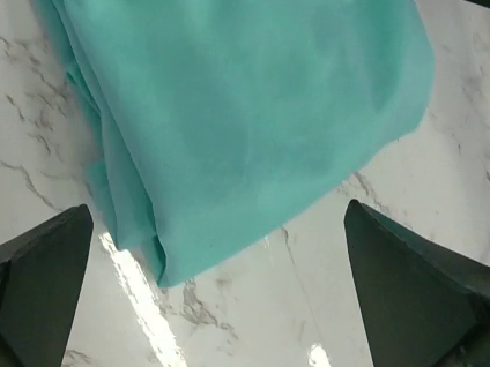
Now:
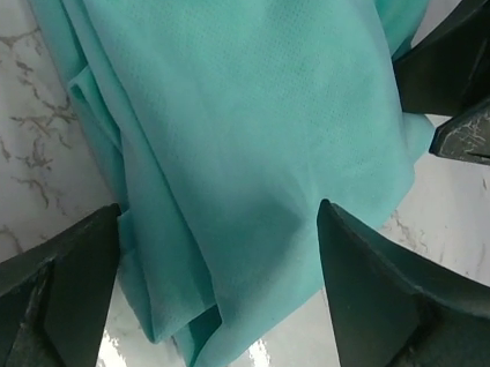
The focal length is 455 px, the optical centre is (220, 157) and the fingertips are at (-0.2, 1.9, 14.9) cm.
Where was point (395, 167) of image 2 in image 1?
[340, 137]
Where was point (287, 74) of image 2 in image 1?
[229, 65]
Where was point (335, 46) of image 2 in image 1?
[271, 40]
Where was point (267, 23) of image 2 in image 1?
[209, 26]
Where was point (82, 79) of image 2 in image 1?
[72, 69]
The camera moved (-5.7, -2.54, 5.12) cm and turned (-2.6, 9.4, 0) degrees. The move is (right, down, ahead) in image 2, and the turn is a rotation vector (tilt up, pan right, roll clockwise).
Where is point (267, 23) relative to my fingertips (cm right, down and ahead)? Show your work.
In image 1: (209, 26)
Lens distortion: small
Corrected for the turn = (209, 26) rotated by (2.6, -9.4, 0) degrees = (133, 1)
Shift in x = 133 − 267 = -134 px
Pixels from centre = 133 − 220 = -87 px
Depth = (focal length × move right − pixels from centre × move ahead) / shift = (455 × (-5.7) − (-87) × 5.12) / (-134) = (-2593.5 − (-445.44)) / (-134) = -2148.06 / (-134) = 16.0 cm
Right of the camera = (x − centre x) × depth / focal length = (267 − 220) × 16.0 / 455 = 1.7 cm
Down from the camera = (y − centre y) × depth / focal length = (23 − 157) × 16.0 / 455 = -4.7 cm
From the fingertips = (right, down, depth) − fingertips = (1.7, -4.7, 16.0) − (-0.2, 1.9, 14.9) = (1.9, -6.6, 1.1) cm
Is that point where the fingertips would close? no
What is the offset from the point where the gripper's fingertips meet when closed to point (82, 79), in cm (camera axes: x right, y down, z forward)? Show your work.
In image 1: (72, 69)
Lens distortion: small
Corrected for the turn = (72, 69) rotated by (2.6, -9.4, 0) degrees = (-18, 40)
Shift in x = -18 − 82 = -100 px
Pixels from centre = -18 − 220 = -238 px
Depth = (focal length × move right − pixels from centre × move ahead) / shift = (455 × (-5.7) − (-238) × 5.12) / (-100) = (-2593.5 − (-1218.56)) / (-100) = -1374.94 / (-100) = 13.7 cm
Right of the camera = (x − centre x) × depth / focal length = (82 − 220) × 13.7 / 455 = -4.2 cm
Down from the camera = (y − centre y) × depth / focal length = (79 − 157) × 13.7 / 455 = -2.3 cm
From the fingertips = (right, down, depth) − fingertips = (-4.2, -2.3, 13.7) − (-0.2, 1.9, 14.9) = (-4.0, -4.2, -1.2) cm
Is that point where the fingertips would close? no
